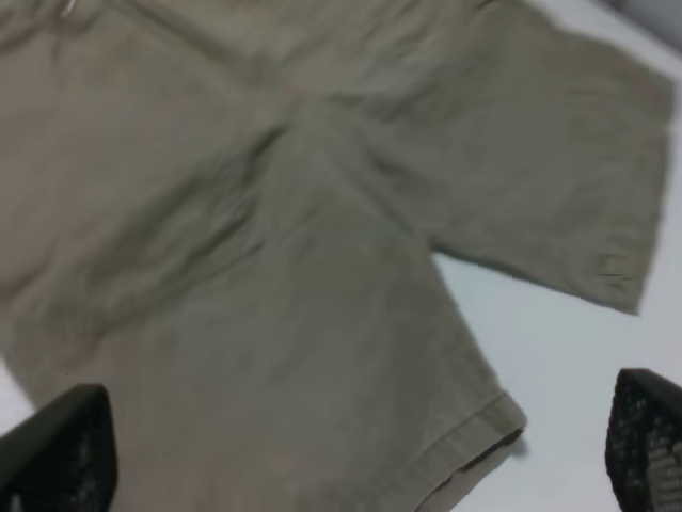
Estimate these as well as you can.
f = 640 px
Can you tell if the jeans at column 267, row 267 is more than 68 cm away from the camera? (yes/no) no
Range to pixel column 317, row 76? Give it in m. 0.456 m
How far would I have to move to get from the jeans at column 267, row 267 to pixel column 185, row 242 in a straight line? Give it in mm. 52 mm
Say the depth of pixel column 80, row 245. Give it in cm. 36.8 cm
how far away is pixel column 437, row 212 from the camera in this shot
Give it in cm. 44.3 cm
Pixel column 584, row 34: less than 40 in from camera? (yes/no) yes
